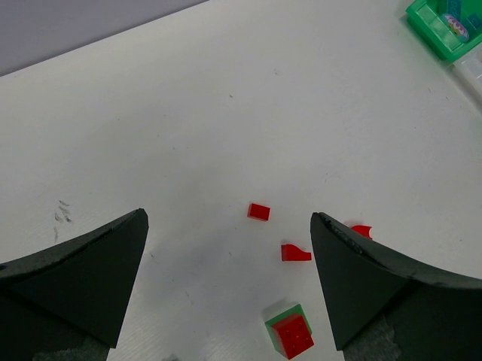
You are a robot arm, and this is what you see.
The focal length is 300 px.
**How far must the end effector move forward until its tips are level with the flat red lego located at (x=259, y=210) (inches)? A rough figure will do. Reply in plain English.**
For the fingertips to be even with the flat red lego located at (x=259, y=210), the arm must advance 5 inches.

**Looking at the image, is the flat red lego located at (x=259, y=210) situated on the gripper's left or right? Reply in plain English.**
In the photo, the flat red lego located at (x=259, y=210) is found to the right of the gripper.

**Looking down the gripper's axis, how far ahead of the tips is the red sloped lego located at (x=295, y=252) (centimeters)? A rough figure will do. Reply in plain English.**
Only counting the approach direction, the red sloped lego located at (x=295, y=252) is forward of the fingertip plane by 8 centimeters.

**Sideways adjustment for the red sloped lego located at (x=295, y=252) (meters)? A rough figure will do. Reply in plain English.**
Relative to the jaws, the side-to-side position of the red sloped lego located at (x=295, y=252) is 0.07 meters to the right.

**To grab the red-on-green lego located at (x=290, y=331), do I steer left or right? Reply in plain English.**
To reach the red-on-green lego located at (x=290, y=331), the hand has to go right.

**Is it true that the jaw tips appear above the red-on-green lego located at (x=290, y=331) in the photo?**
Yes.

